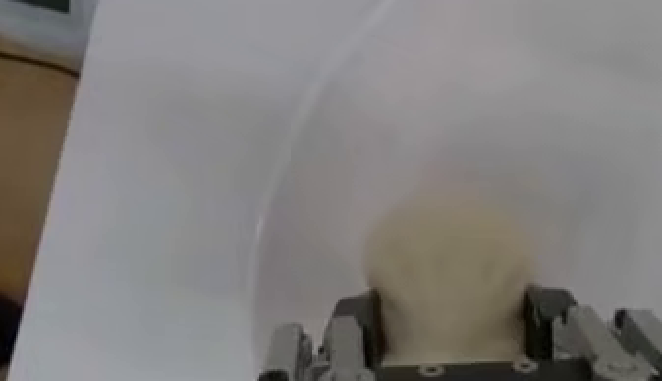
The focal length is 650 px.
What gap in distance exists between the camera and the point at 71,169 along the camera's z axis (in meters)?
0.279

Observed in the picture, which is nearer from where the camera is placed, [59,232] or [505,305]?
[505,305]

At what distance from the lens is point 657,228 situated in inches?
9.20

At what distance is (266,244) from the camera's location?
0.803ft

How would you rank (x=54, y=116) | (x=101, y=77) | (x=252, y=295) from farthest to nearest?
(x=54, y=116) → (x=101, y=77) → (x=252, y=295)

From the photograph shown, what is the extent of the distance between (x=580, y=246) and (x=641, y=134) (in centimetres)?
4.9

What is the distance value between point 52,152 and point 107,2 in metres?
0.849

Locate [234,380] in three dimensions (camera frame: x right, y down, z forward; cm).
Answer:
(-3.7, 7.5, 27.0)

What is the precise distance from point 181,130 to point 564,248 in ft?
0.521

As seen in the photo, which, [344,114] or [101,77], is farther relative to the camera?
[101,77]

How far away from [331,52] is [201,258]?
97 mm

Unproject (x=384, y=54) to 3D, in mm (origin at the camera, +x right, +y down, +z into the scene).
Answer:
(20, -50, 236)

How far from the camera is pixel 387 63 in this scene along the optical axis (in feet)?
0.778

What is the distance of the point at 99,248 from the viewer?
0.912 feet

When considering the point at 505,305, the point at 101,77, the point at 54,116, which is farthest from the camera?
the point at 54,116

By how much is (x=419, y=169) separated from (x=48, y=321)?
164 millimetres

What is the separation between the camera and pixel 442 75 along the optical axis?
9.36 inches

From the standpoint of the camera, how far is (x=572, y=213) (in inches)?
9.42

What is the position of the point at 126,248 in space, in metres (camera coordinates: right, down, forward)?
(-0.081, 0.023, 0.276)

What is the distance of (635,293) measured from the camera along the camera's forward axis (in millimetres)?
237

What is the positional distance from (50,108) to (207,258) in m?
0.881

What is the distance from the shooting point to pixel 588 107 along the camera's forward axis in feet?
0.770
